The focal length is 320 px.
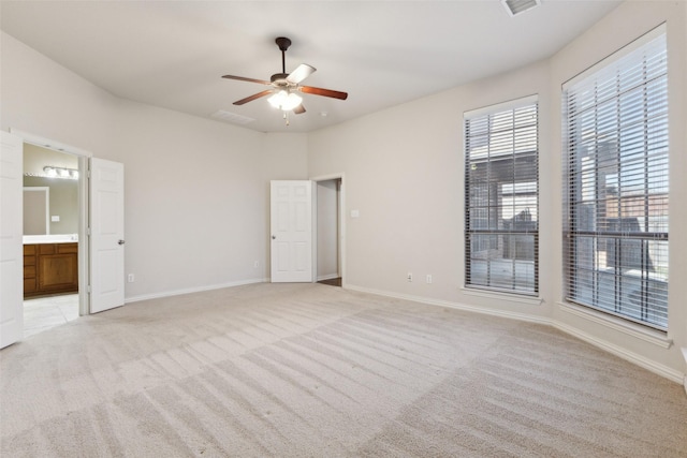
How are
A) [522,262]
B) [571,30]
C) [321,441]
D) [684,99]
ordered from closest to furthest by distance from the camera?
[321,441] < [684,99] < [571,30] < [522,262]

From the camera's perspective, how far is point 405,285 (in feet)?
15.9

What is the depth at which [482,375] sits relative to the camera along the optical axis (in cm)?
239

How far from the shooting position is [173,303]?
4656 millimetres

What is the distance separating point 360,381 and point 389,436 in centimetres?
60

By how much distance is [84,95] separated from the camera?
13.2 ft

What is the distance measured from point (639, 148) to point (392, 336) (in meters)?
2.66

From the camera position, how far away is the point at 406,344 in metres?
2.99

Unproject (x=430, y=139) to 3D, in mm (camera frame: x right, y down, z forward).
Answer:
(1237, -1259, 4527)

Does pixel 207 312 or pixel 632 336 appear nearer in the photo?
pixel 632 336

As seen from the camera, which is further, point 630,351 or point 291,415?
point 630,351

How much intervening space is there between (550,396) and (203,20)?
13.2 feet

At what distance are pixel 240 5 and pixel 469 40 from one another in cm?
217

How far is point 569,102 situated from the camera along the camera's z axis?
3.36 m

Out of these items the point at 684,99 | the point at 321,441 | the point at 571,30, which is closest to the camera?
the point at 321,441

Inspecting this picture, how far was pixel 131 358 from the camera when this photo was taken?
2.70 m

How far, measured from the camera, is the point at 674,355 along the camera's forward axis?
2307 mm

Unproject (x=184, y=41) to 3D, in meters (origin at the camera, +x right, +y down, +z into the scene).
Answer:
(-1.58, -1.86, 3.18)

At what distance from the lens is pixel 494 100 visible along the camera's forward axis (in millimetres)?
3951

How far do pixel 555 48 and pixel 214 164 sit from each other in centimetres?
513

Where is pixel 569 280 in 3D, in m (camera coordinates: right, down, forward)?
(2.40, 0.55, 3.40)

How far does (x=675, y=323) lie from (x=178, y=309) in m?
5.03

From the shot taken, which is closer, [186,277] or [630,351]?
[630,351]
